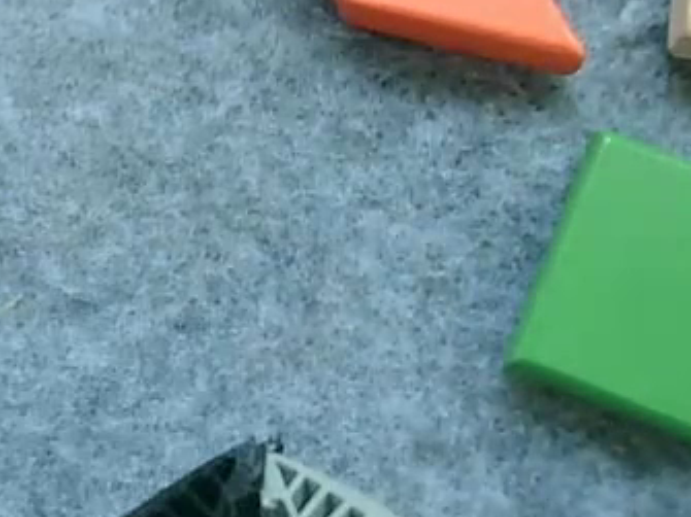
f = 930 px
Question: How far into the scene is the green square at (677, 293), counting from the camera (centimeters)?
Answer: 12.6 centimeters

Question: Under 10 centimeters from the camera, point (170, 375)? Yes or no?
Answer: no

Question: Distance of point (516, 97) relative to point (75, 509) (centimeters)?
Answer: 8.9 centimeters

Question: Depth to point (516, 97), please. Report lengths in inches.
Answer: 5.6 inches

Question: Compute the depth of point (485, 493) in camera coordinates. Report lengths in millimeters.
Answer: 132 millimeters

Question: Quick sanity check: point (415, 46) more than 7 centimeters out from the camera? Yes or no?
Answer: yes

